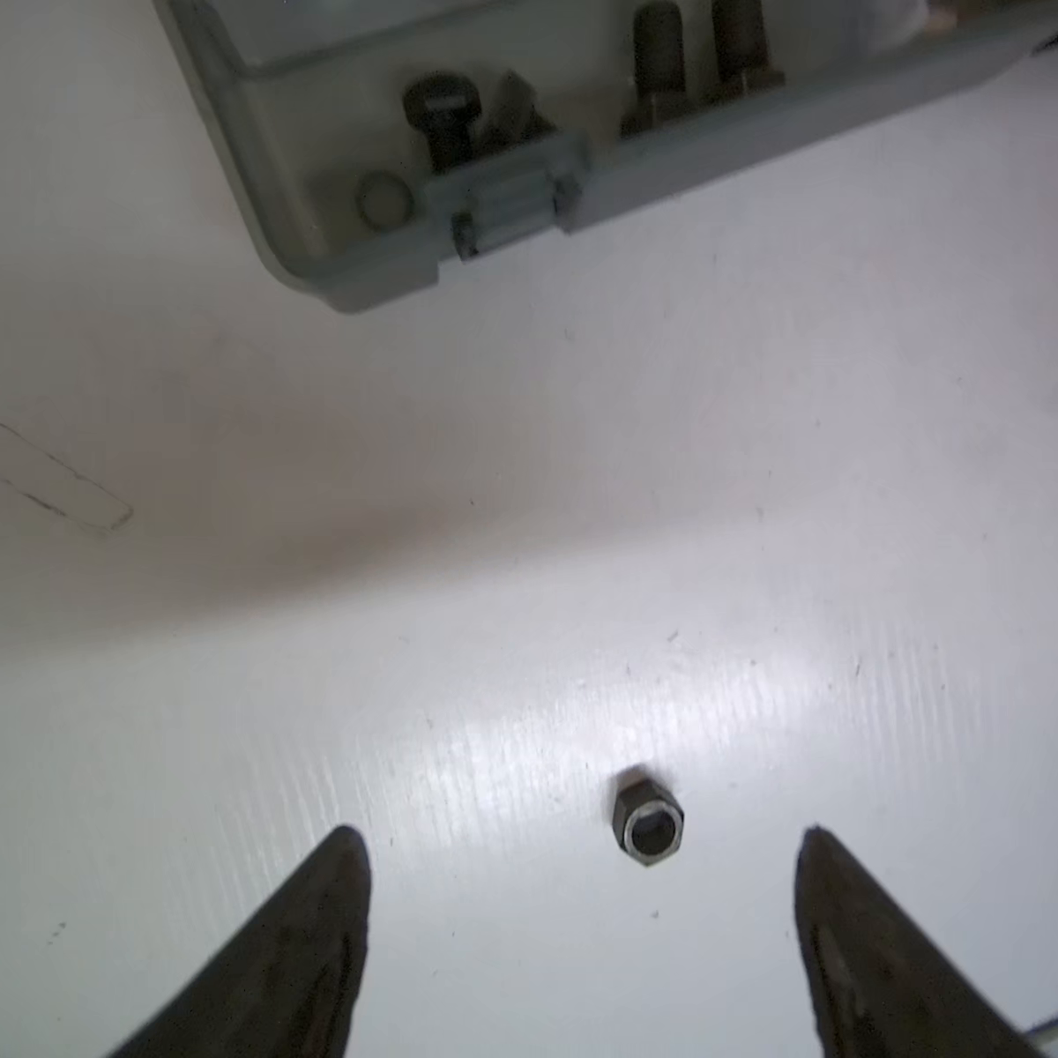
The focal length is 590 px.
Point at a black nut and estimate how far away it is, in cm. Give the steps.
Position in the image: (647, 809)
Edges: (617, 839), (677, 803)
Size in pixels = √((677 - 617)² + (839 - 803)²) = 70 px
Actual size ≈ 2.1 cm
Depth = focal length × actual size / size in pixels = 590 × 2.1 / 70 = 17.7 cm
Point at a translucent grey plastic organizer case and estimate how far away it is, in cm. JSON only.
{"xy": [300, 71], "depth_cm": 15.7}
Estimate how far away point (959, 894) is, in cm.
22.7
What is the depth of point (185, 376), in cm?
16.0
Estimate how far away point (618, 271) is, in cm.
18.0
